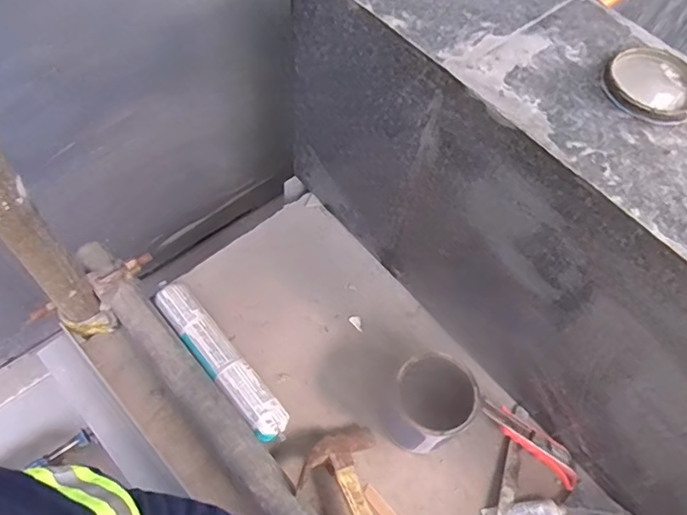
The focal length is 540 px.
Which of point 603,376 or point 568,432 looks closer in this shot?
point 603,376

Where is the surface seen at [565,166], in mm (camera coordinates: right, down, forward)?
(188, -77, 463)

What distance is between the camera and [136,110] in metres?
0.896

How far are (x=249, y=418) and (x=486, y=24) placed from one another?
1.771 ft

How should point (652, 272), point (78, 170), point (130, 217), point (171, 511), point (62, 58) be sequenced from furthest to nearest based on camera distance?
point (130, 217) → point (78, 170) → point (62, 58) → point (652, 272) → point (171, 511)

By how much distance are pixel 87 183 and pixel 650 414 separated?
890 millimetres

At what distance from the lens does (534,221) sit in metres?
0.532

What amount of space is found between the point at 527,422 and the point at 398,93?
0.476 meters

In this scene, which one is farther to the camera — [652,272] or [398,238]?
[398,238]

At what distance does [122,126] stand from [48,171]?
0.136 metres

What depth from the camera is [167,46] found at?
0.854 m

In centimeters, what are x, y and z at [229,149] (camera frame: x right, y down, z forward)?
(-23.4, -22.0, 110.7)

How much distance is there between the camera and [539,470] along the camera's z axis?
2.413ft

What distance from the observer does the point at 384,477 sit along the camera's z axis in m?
0.725

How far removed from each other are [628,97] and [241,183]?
896 millimetres

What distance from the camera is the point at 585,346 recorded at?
584mm

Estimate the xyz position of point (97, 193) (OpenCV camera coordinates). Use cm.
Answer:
(-44.1, -11.5, 96.4)

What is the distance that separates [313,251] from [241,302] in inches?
5.61

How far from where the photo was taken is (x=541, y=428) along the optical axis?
29.66 inches

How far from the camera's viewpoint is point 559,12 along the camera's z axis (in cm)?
55.4

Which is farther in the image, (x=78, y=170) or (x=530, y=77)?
(x=78, y=170)

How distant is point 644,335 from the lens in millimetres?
503

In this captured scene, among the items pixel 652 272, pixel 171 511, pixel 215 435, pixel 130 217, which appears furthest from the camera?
pixel 130 217
